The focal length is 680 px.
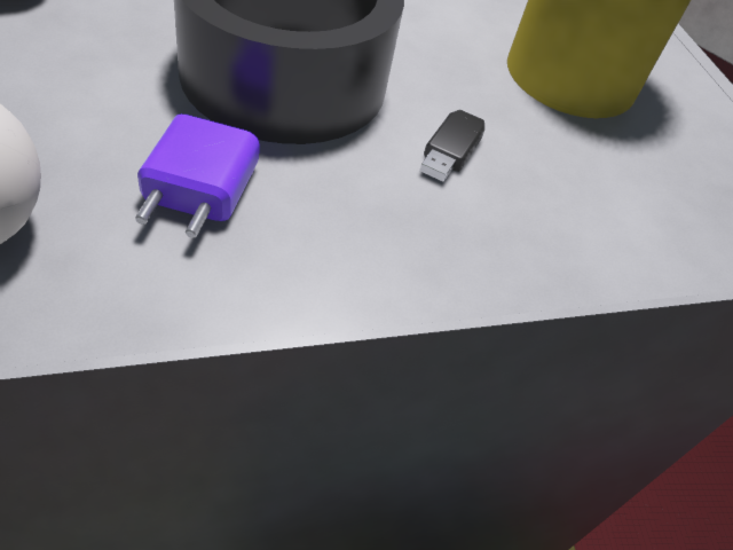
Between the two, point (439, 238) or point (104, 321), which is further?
point (439, 238)

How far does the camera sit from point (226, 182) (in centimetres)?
25.3

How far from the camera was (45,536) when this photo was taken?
0.313m

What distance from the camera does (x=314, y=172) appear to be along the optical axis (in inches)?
11.43

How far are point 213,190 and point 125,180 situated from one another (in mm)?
45

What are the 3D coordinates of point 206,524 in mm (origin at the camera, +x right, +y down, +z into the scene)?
(-82, 128, 348)

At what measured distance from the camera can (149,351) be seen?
224 mm

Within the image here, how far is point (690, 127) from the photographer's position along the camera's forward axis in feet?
1.169

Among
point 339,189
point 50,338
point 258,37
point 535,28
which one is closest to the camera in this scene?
point 50,338

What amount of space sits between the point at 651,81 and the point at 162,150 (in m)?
0.274

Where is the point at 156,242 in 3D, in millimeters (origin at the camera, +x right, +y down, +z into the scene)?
(-79, -12, 253)

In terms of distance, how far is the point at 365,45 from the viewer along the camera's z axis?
0.902 feet

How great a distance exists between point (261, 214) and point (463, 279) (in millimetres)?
84

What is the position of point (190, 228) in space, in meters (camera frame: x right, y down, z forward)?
(-0.064, -0.017, 0.245)

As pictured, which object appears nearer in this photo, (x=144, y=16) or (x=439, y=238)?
(x=439, y=238)

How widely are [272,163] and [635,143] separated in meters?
0.183

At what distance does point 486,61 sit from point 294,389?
0.214 metres

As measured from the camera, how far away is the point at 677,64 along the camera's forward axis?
396 millimetres

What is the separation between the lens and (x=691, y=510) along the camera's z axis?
1649 millimetres

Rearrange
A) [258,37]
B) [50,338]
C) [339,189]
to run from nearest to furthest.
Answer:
1. [50,338]
2. [258,37]
3. [339,189]

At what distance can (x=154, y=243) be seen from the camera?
0.828 feet

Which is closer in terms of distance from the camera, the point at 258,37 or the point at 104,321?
the point at 104,321

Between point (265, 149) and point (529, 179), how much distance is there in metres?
0.120
